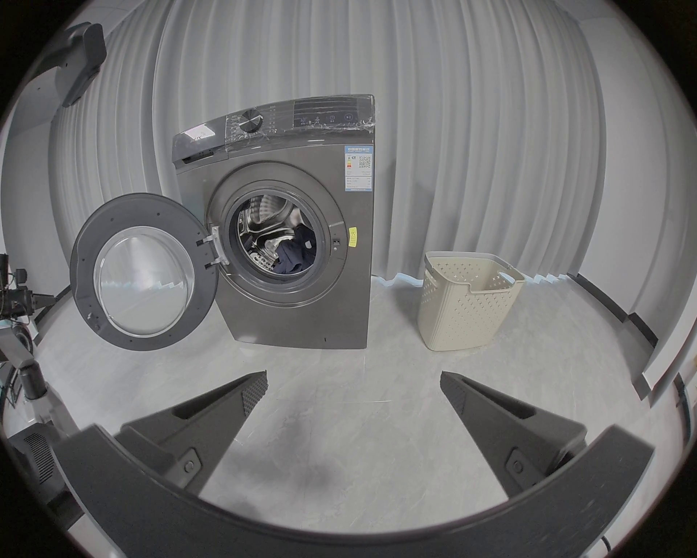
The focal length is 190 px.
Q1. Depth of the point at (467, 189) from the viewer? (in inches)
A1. 35.3

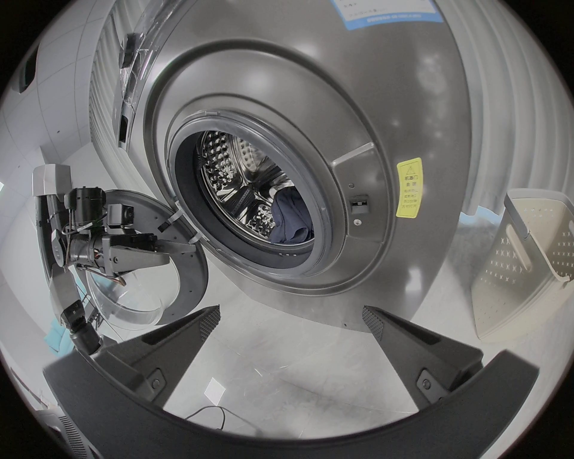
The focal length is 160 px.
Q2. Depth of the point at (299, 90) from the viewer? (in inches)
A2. 3.6

